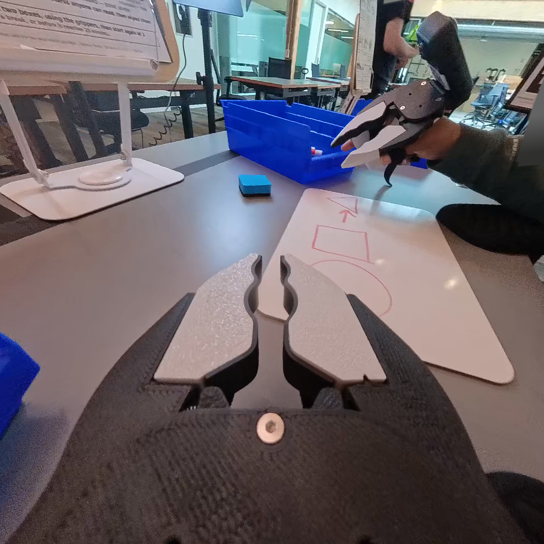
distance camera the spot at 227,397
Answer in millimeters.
73 millimeters.
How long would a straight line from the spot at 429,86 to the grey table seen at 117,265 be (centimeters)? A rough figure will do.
47 centimeters.
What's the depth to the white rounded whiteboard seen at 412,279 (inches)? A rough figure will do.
11 inches.
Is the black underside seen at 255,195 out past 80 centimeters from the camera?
No.
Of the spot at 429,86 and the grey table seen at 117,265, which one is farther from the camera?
The spot at 429,86.
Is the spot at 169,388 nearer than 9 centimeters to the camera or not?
Yes.
